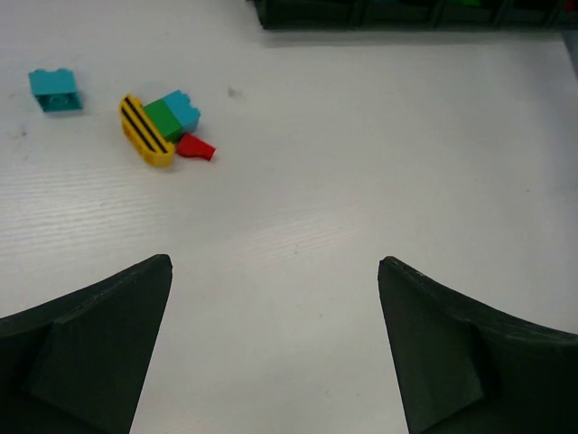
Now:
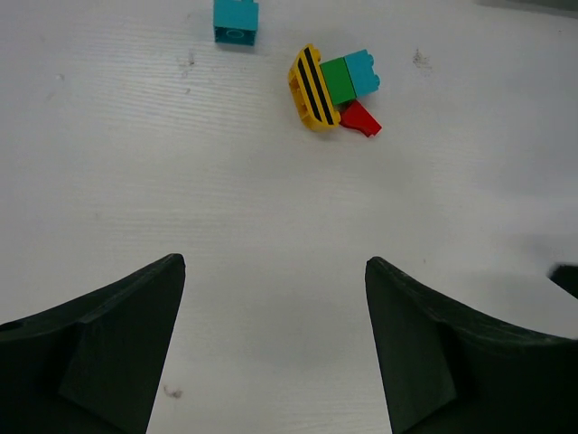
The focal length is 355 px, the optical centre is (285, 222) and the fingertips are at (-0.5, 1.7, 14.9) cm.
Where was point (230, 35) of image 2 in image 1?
[55, 103]
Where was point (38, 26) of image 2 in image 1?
out of view
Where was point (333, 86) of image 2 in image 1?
[159, 123]
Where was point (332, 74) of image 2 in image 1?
[156, 114]
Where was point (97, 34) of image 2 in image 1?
out of view
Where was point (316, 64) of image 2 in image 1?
[139, 109]
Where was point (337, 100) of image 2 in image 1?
[165, 133]
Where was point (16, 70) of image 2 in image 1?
out of view
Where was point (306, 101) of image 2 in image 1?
[139, 141]
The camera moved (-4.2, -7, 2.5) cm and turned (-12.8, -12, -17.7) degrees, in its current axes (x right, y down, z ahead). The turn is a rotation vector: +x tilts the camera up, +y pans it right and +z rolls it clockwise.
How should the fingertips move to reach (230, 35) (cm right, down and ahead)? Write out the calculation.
In image 1: (55, 103)
Lens distortion: small
Without the rotation = (55, 103) rotated by (12.8, 12, 17.7) degrees = (186, -33)
Shift in y = -33 - 35 = -68 px
Pixels from centre = -33 - 222 = -255 px
Depth = (focal length × move down - pixels from centre × move ahead) / shift = (355 × (-7) - (-255) × 2.5) / (-68) = (-2485 - (-637.5)) / (-68) = -1847.5 / (-68) = 27.2 cm
Right of the camera = (x - centre x) × depth / focal length = (230 - 285) × 27.2 / 355 = -4.2 cm
Down from the camera = (y - centre y) × depth / focal length = (35 - 222) × 27.2 / 355 = -14.3 cm
Offset = (right, down, depth) - fingertips = (-4.2, -14.3, 27.2) - (-0.5, 1.7, 14.9) = (-3.7, -16.0, 12.3) cm
Between the fingers? no
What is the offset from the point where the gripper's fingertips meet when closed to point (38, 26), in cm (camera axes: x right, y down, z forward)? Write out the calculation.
In image 1: out of view, so can't triangulate
Estimated depth ≈ 25.6 cm
Right of the camera ≈ -18.1 cm
Down from the camera ≈ -14.3 cm
Offset = (right, down, depth) - fingertips = (-18.1, -14.3, 25.6) - (-0.5, 1.7, 14.9) = (-17.6, -16.0, 10.7) cm
Between the fingers? no
